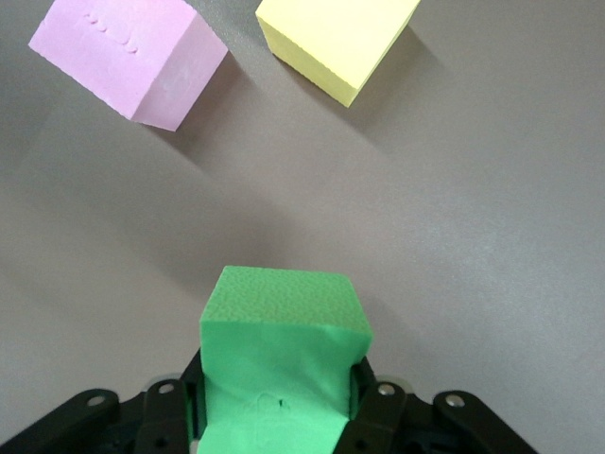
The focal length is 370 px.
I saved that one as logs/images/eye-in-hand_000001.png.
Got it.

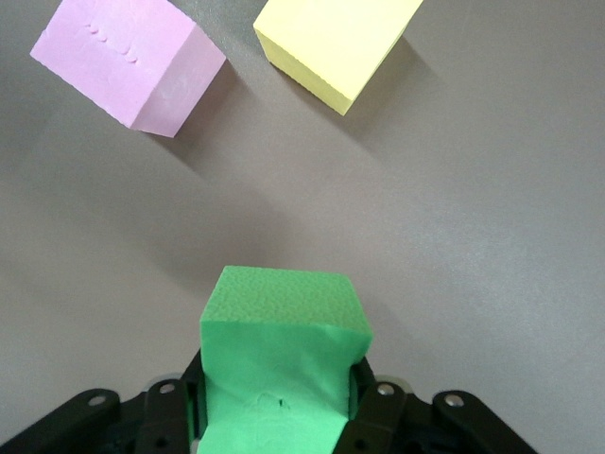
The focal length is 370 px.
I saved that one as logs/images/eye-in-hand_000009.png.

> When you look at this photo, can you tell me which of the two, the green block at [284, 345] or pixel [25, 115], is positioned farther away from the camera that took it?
Pixel [25, 115] is the more distant one.
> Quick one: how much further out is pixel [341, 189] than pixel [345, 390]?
About 4.6 inches further away.
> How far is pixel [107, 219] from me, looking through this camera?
I'd say 10.1 inches.
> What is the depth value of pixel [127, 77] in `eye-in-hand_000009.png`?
About 7.2 inches.
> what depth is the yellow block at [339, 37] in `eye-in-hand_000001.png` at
6.8 inches, roughly.
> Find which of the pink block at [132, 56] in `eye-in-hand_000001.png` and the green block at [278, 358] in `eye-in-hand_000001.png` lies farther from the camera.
That would be the pink block.
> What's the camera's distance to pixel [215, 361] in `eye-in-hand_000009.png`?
It's 4.9 inches away.
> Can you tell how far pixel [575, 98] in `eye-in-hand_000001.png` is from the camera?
About 8.9 inches from the camera.
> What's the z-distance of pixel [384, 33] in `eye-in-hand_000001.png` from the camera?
6.7 inches from the camera.
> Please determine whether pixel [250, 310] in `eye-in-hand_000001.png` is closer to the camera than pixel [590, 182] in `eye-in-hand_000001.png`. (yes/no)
yes
